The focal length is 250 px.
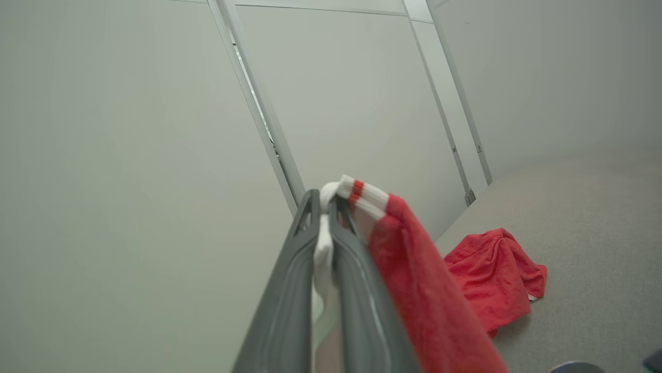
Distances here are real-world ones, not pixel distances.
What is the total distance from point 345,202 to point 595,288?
51.9 centimetres

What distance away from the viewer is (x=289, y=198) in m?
0.766

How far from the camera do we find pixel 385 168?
102.4 centimetres

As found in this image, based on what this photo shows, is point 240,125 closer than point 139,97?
No

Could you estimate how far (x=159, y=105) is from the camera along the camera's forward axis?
581mm

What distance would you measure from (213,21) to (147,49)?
0.201 metres

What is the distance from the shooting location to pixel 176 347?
0.534m

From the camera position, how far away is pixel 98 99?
51.0 cm

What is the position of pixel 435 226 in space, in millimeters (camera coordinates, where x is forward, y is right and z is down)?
(1207, 500, 228)

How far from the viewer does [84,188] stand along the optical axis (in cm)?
47.8

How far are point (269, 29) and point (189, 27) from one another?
229 mm

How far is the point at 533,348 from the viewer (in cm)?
33.8

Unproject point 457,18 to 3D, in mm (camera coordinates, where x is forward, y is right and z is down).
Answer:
(1088, 556, -700)

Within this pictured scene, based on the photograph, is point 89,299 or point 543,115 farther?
point 543,115

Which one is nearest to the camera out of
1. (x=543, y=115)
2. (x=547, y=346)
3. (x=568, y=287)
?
(x=547, y=346)

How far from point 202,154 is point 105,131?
19.6 cm

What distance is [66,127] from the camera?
1.552 feet

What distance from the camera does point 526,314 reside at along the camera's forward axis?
0.383 metres

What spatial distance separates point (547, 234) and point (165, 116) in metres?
0.906

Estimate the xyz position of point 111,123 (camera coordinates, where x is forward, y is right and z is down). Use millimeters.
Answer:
(520, -467, -117)

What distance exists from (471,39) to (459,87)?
0.207 metres

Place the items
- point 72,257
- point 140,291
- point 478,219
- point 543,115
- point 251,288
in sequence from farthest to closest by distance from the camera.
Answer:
point 543,115 → point 478,219 → point 251,288 → point 140,291 → point 72,257

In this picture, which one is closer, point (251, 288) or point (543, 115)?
point (251, 288)
